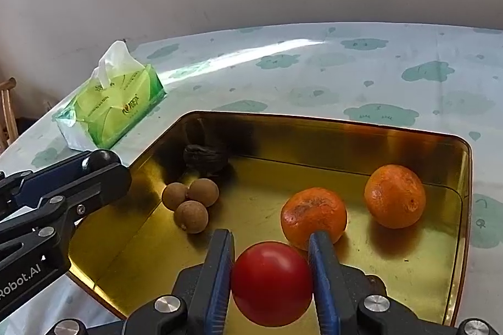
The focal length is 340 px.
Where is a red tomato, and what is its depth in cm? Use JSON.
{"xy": [271, 277], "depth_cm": 10.1}
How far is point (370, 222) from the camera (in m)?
0.222
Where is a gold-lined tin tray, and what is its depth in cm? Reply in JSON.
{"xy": [128, 252], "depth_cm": 24.9}
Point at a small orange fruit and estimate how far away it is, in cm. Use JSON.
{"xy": [393, 190], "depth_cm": 19.7}
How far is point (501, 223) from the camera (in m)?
0.189
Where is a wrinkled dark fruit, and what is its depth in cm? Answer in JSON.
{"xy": [207, 160], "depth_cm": 27.9}
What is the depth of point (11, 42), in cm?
152.2
